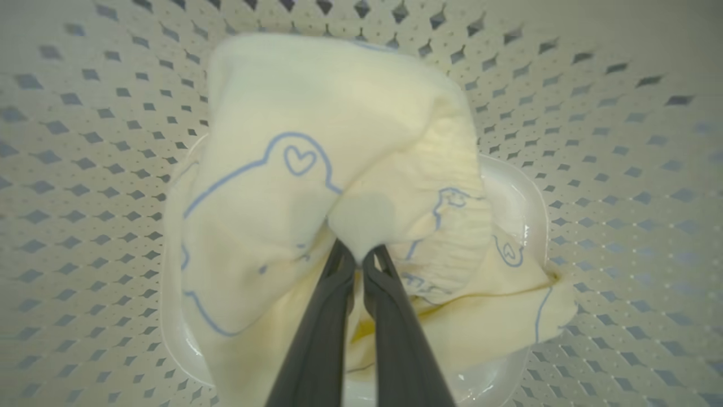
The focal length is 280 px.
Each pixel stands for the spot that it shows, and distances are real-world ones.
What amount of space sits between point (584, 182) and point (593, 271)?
0.135 feet

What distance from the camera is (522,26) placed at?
91 mm

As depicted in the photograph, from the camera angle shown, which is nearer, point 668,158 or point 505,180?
point 668,158

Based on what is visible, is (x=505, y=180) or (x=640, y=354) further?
(x=505, y=180)

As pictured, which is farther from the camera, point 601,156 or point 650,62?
point 601,156

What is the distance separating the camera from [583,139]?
0.116 metres

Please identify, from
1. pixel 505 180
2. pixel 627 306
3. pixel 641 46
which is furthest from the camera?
pixel 505 180

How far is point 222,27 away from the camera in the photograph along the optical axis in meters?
0.120

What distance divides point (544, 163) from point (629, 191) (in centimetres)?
3.9

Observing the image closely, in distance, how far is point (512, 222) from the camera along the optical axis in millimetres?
166

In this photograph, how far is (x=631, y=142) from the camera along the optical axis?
0.328 feet

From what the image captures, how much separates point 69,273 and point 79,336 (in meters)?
0.034

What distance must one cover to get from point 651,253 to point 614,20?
0.085 meters

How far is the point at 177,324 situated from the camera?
0.176m

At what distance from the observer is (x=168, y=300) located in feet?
0.581

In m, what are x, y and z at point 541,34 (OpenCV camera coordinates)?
(0.062, -0.056, 0.091)

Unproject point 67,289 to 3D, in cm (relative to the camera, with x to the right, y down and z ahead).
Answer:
(-15.5, 4.9, 13.7)

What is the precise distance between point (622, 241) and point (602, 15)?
8.7 cm

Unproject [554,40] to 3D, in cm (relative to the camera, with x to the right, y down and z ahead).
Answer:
(6.6, -5.4, 9.1)

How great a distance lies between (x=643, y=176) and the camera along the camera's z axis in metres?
0.100

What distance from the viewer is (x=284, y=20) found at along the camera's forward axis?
0.113 m

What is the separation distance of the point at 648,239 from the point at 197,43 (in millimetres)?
208

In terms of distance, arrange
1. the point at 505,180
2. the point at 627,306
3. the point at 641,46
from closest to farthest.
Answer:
1. the point at 641,46
2. the point at 627,306
3. the point at 505,180
